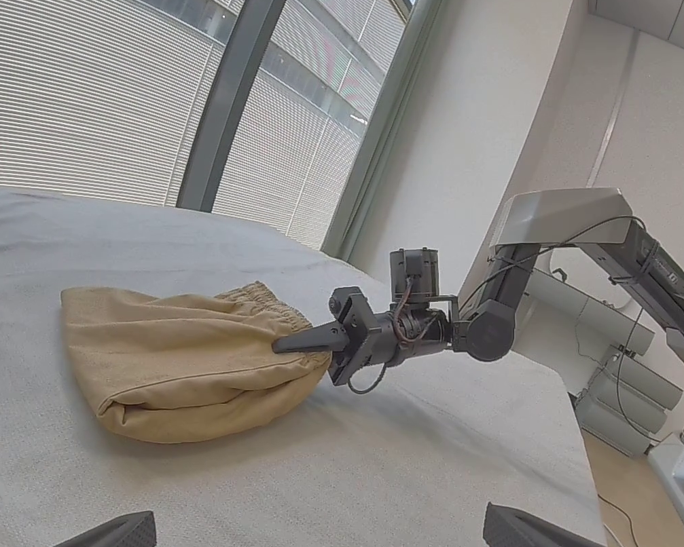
Which is nearer to us in this shot, the point at (420, 126) or the point at (262, 417)? point at (262, 417)
Depth-wise, which is further back, the point at (104, 306) or the point at (325, 478)? point at (104, 306)
Please give distance of the point at (420, 126) from the point at (397, 87). Use cm. 27.3
Now find how far the point at (381, 146) is from the point at (47, 273). Use cm. 197.4
I'm wondering how far the point at (262, 417) is from the point at (104, 306). Use cm. 20.7
Pick the nearer of the point at (381, 146) and the point at (47, 273). point at (47, 273)
How far back from the lens is the point at (397, 87), in cm? 198.7
